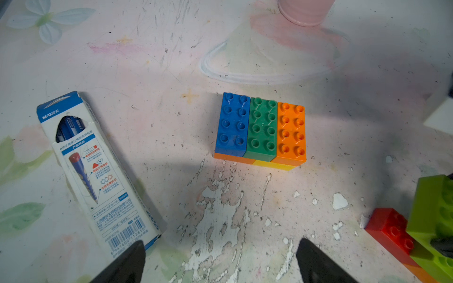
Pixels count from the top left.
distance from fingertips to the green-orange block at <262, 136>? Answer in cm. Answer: 10.8 centimetres
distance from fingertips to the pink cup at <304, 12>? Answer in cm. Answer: 34.5 centimetres
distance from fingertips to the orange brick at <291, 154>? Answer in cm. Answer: 11.2 centimetres
